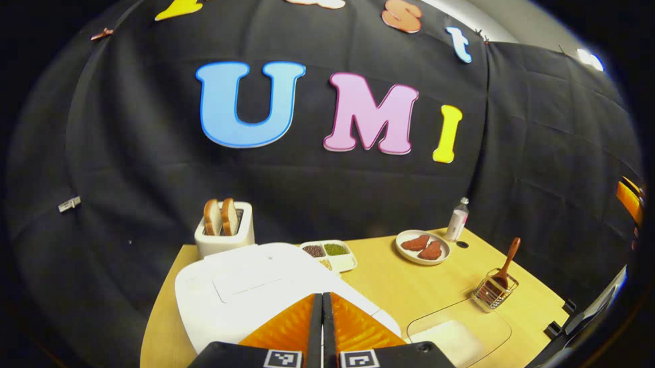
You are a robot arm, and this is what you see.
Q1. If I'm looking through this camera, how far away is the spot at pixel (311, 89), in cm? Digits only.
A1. 60.2

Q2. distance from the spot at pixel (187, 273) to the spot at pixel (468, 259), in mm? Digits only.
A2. 808

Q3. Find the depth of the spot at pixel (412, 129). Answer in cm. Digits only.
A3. 72.2

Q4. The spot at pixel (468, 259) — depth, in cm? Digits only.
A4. 59.6

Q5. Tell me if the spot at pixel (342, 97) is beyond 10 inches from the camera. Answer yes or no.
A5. yes

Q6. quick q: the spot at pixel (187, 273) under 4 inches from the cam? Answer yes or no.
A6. no

